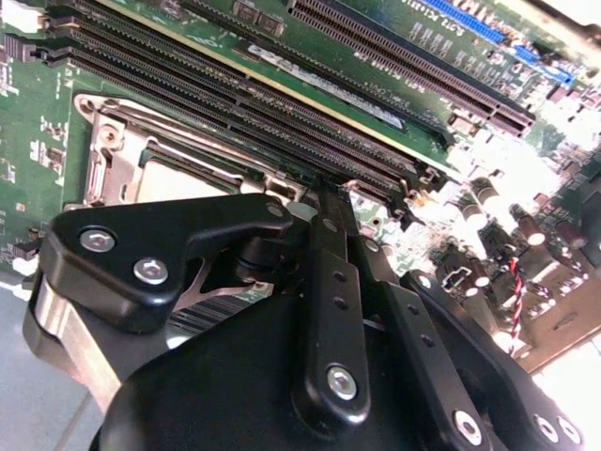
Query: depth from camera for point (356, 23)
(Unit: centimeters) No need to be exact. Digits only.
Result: 11
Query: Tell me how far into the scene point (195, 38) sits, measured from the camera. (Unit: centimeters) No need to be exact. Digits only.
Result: 10
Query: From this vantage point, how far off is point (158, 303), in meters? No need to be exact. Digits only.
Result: 0.07
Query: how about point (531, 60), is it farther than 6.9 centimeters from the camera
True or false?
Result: true
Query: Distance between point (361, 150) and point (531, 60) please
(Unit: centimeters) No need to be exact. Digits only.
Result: 6
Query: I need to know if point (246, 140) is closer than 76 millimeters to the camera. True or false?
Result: false
